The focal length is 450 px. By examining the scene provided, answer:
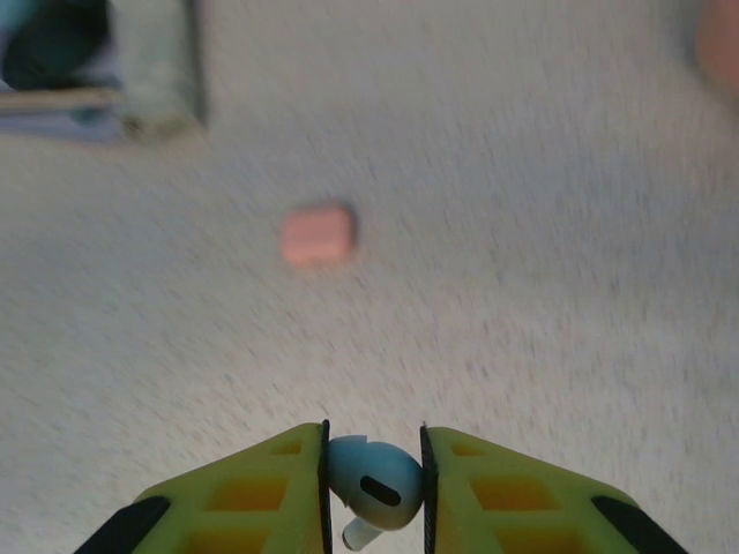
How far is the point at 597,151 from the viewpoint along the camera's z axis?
1.103 feet

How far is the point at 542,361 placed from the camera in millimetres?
297

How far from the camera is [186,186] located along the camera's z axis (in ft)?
1.371

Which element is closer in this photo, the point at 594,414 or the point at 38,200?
the point at 594,414

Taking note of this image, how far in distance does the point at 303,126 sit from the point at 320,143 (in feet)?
0.092

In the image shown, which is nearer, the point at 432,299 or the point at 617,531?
the point at 617,531

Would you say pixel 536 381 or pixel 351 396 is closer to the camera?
pixel 536 381

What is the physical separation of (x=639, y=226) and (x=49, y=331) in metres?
0.489

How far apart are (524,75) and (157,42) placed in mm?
355

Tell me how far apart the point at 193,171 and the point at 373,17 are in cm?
22.8

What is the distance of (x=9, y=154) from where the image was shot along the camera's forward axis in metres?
0.492

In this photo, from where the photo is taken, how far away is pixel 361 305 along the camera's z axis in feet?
1.113

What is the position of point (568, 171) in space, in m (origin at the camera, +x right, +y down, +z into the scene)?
(0.148, -0.083, 0.336)

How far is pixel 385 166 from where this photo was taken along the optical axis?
0.375 metres

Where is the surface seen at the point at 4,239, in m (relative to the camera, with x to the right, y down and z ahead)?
(-0.370, -0.043, 0.451)

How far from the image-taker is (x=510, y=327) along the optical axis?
309 millimetres

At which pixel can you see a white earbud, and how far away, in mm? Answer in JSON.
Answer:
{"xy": [372, 483], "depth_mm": 80}

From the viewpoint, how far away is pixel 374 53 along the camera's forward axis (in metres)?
0.419
